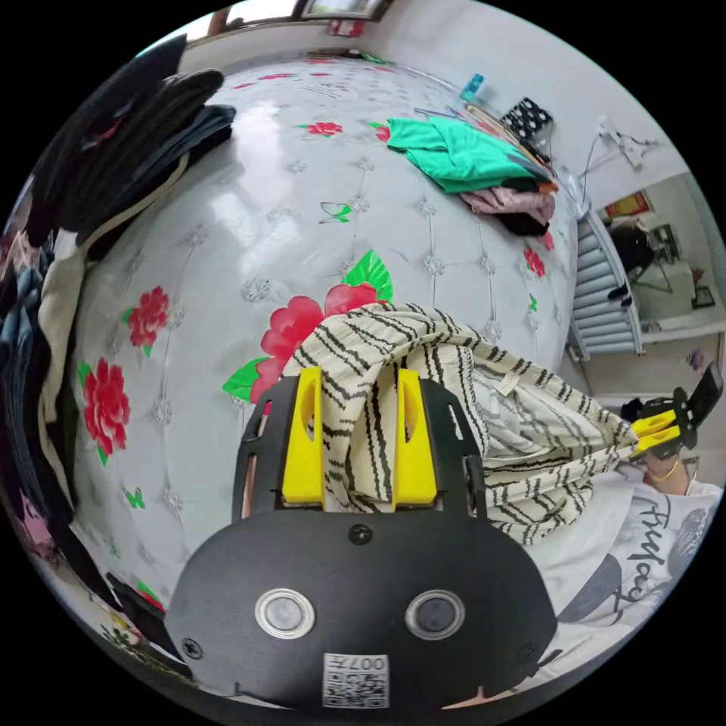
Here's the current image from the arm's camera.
> Quick one: depth of pixel (380, 540)? Measure in cm. Just the number.
4.4
> Figure out whether pixel (337, 538) or pixel (501, 208) is nearer the camera.
pixel (337, 538)
> Give an estimate of the distance between pixel (322, 519) and pixel (283, 544). Measure in cm. Just the number.
1.3
> Camera distance of pixel (322, 519)? Measure in cm. Just the number.
4.8
> the depth at pixel (344, 518)? Measure in cm. Just the number.
4.9
